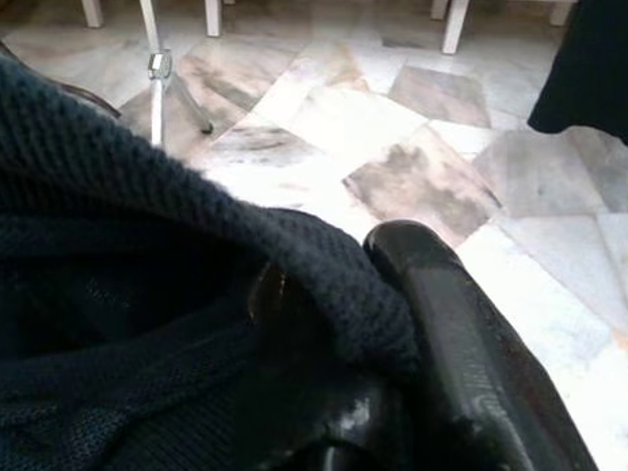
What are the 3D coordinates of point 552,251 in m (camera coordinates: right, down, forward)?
(0.479, 0.034, 1.135)

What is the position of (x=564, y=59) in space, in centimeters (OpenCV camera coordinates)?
(46.3, -32.5, 106.6)

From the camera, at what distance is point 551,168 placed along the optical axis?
1321 mm

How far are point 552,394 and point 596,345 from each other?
1.044m

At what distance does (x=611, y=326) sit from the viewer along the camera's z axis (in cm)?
101.5

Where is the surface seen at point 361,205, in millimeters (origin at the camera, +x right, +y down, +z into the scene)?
(102, -63, 1206)

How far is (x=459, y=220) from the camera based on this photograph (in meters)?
1.186

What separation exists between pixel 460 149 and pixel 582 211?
305mm

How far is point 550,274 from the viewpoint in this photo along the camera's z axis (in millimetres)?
1091

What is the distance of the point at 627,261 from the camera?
1.128 metres

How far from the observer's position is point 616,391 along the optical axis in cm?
92.6

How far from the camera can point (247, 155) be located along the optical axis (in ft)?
4.306

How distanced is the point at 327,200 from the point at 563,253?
49.1 centimetres

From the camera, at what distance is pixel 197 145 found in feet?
4.362

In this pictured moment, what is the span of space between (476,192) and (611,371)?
466 millimetres

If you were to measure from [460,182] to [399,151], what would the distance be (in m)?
0.167

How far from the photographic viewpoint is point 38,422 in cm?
8.0
